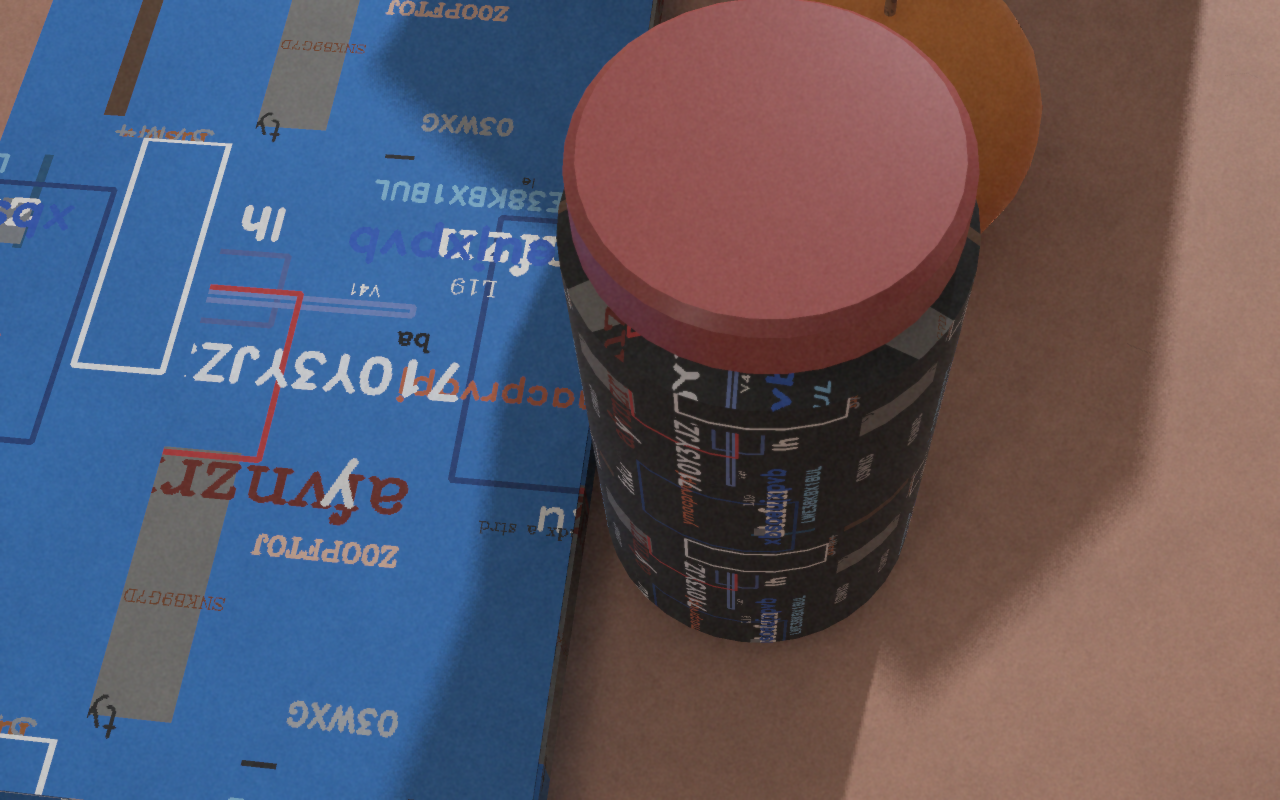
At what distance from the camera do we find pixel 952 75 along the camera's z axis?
330mm

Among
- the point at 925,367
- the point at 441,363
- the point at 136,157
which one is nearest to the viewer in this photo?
the point at 925,367

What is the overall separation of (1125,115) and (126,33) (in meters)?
0.266

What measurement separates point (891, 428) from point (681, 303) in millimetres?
52

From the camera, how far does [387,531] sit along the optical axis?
1.130 ft

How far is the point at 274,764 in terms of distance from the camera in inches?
12.66

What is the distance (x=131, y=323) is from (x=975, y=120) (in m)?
0.203

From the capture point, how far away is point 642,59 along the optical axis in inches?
9.62

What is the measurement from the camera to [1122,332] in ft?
1.225

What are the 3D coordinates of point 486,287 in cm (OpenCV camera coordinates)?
(-3.7, -2.7, 37.2)

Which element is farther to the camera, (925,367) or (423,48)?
(423,48)

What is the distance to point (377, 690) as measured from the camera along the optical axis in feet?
1.075

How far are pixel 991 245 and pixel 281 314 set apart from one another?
17.6 cm

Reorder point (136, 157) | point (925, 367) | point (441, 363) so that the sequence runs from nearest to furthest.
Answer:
point (925, 367), point (441, 363), point (136, 157)

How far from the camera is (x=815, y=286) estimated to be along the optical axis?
0.734 ft

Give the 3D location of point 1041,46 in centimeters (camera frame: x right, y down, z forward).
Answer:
(10.8, -9.5, 41.4)

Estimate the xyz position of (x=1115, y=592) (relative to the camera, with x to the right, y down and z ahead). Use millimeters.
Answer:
(106, 43, 344)

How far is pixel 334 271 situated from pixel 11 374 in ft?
0.262

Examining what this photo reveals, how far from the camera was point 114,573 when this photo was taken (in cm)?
34.3

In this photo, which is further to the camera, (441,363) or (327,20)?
(327,20)

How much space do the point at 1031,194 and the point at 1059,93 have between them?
3.4 cm

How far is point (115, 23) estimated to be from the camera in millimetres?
417
